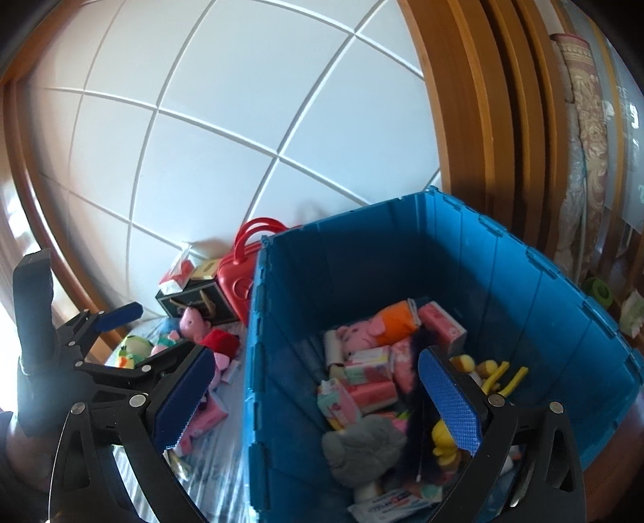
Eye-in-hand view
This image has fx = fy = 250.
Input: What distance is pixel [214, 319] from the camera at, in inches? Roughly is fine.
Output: It's about 31 in away.
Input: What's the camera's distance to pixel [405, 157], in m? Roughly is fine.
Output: 0.62 m, roughly.
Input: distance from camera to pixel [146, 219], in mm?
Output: 710 mm.
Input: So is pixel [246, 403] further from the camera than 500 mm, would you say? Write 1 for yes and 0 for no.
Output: 0
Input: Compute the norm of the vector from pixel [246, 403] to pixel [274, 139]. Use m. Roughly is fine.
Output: Best guess: 0.62 m.
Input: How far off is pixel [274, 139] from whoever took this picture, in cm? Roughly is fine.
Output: 59 cm.
